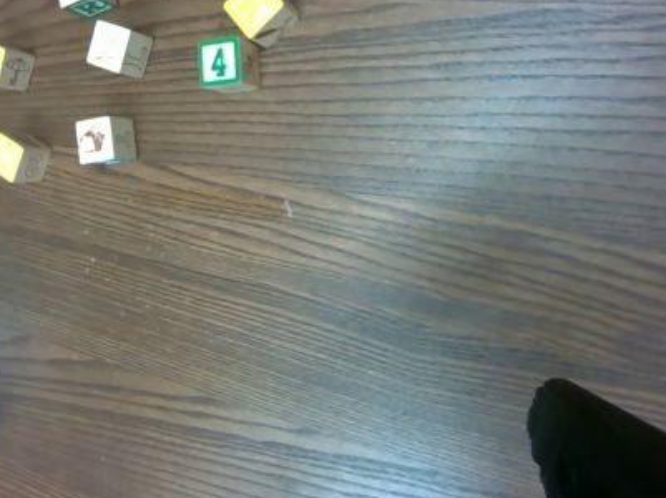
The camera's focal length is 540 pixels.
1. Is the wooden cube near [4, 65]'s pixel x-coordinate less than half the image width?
yes
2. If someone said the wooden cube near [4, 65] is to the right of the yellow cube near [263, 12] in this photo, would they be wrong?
yes
